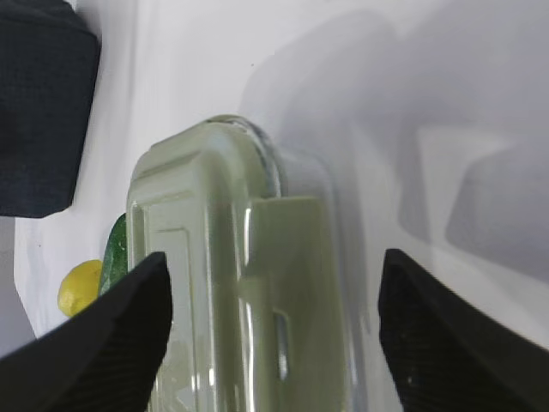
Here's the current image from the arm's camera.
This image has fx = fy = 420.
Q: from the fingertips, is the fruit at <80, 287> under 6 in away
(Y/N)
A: N
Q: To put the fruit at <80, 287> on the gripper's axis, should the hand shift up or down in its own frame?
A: down
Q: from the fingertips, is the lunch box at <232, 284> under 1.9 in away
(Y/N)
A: Y
